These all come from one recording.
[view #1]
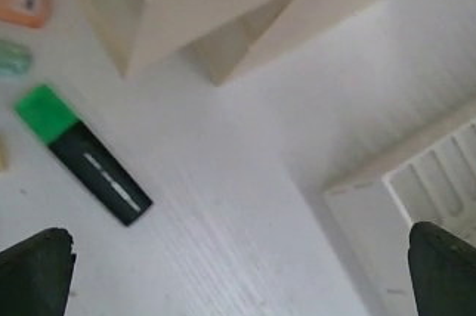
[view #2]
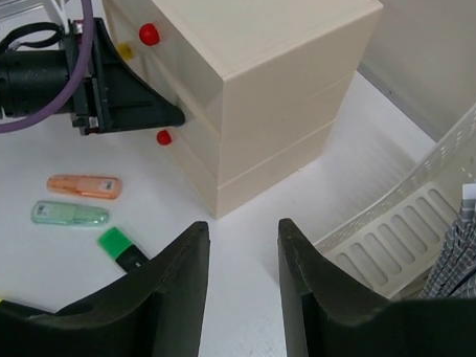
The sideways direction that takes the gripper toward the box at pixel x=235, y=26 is left.
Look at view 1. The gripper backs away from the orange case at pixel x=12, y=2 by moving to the right.
